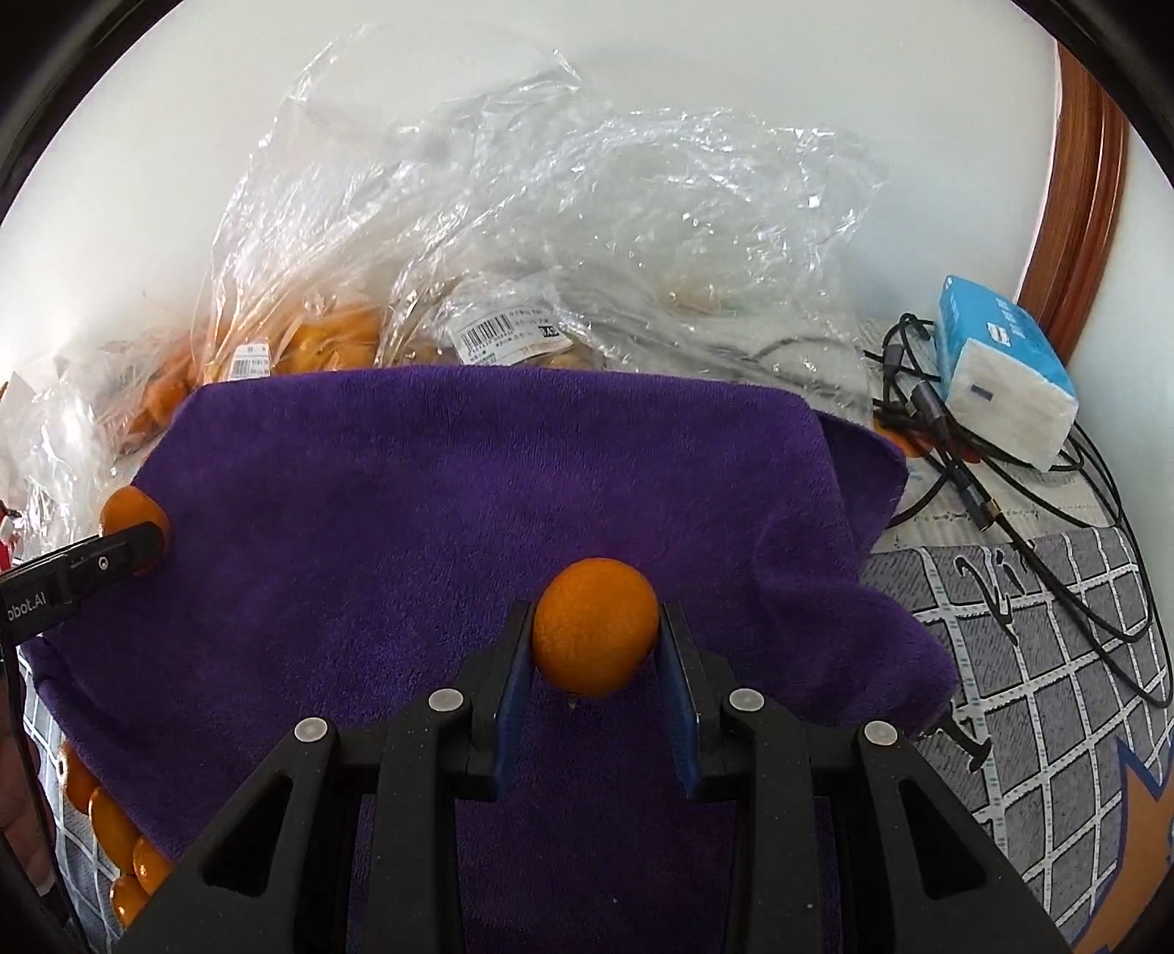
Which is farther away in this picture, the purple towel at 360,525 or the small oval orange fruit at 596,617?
The purple towel.

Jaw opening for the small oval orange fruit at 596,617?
29 mm.

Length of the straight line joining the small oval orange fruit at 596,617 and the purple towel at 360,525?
117 mm.

